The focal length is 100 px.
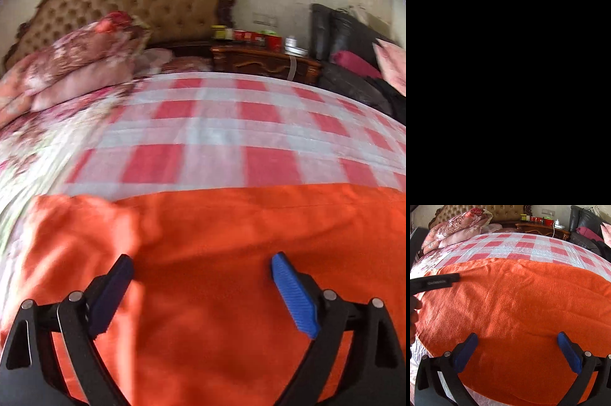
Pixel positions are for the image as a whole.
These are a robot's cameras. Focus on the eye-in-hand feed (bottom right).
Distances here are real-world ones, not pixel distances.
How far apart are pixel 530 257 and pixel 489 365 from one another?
0.240 meters

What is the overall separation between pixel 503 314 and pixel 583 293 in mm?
141

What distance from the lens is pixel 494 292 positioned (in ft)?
0.489

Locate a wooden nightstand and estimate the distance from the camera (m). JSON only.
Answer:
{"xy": [542, 229], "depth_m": 0.695}

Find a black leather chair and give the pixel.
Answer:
[585, 225]

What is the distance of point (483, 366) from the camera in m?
0.093

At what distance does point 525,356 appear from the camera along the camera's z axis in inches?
3.78

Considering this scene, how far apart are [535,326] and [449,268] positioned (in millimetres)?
258

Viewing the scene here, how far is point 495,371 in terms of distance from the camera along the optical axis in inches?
3.49

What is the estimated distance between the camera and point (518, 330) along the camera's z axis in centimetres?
11.4

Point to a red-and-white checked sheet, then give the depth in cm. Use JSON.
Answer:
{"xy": [526, 245], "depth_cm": 26.5}

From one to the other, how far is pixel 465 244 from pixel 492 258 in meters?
0.281

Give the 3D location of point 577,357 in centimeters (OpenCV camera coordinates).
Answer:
(5.5, 4.3, 5.6)

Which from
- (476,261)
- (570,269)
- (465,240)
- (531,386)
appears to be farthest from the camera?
(465,240)

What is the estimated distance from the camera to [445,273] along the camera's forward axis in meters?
0.205

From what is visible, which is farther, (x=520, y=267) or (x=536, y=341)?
(x=520, y=267)

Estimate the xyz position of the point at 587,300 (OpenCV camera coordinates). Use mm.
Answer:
(130, -10, 123)

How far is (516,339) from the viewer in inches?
4.26

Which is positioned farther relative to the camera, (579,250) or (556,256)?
(579,250)

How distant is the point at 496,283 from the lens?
15.8 cm
